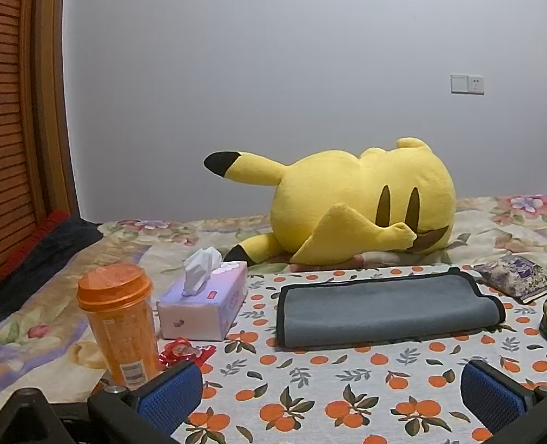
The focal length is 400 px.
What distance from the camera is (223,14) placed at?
5.570ft

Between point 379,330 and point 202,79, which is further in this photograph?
point 202,79

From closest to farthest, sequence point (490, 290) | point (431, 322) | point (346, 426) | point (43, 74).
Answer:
point (346, 426)
point (431, 322)
point (490, 290)
point (43, 74)

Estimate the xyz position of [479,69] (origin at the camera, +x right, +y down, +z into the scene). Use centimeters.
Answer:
(94.3, -76.1, 164.5)

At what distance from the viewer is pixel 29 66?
2.748 feet

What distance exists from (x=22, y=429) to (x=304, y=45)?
6.071 ft

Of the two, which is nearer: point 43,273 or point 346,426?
point 346,426

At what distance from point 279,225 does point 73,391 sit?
506 mm

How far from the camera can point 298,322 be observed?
488 mm

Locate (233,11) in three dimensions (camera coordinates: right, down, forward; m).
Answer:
(-0.216, -0.982, 1.690)

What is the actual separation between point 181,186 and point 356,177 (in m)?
1.279

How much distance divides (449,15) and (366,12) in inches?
15.62

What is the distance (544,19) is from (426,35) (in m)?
0.683

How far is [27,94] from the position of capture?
2.779 feet

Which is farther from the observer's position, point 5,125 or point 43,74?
point 43,74

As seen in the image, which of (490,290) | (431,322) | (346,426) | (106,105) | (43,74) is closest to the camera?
(346,426)

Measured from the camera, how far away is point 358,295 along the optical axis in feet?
1.899

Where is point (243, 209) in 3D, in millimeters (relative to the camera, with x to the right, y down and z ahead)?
(-142, -60, 1915)

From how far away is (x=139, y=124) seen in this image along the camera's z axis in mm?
1852

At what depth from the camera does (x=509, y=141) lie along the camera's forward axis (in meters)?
1.708

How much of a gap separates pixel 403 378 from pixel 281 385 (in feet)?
0.428

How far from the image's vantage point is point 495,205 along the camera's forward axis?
1047 mm

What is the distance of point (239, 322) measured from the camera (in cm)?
55.6
